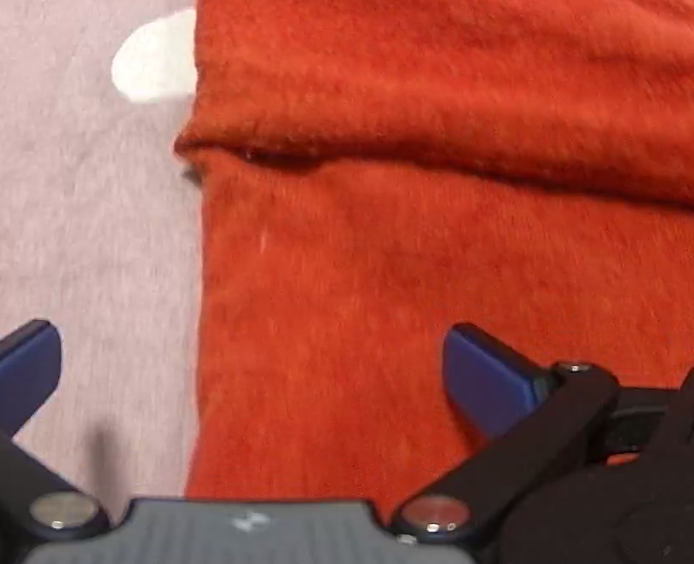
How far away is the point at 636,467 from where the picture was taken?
0.234 ft

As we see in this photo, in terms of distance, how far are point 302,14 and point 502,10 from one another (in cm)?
8.0

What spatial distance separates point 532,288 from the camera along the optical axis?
17.2cm

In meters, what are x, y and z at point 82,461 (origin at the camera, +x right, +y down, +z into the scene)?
(-0.073, 0.053, 0.165)

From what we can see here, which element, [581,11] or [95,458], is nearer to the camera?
[95,458]

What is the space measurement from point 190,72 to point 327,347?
0.142 metres

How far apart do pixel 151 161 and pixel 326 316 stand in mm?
98

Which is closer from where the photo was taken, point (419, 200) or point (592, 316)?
point (592, 316)

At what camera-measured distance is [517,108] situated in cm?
19.8

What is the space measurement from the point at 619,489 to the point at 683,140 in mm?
156

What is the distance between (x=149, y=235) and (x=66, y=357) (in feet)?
0.168

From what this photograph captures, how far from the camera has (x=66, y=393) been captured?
177mm

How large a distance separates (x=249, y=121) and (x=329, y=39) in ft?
0.162

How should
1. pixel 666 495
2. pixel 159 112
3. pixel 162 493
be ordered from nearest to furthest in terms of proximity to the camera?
1. pixel 666 495
2. pixel 162 493
3. pixel 159 112

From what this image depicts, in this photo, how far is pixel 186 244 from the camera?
205 millimetres

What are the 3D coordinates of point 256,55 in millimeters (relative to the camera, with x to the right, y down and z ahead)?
(-32, -82, 220)

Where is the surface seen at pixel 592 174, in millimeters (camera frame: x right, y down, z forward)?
(78, -31, 188)

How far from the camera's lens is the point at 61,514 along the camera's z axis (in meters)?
0.061

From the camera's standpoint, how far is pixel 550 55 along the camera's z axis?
20.9cm

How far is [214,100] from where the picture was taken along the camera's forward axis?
0.703ft

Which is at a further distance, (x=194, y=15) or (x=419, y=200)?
(x=194, y=15)

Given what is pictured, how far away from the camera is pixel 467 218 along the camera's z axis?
0.616 ft

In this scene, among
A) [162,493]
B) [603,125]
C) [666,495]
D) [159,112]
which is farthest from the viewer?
[159,112]
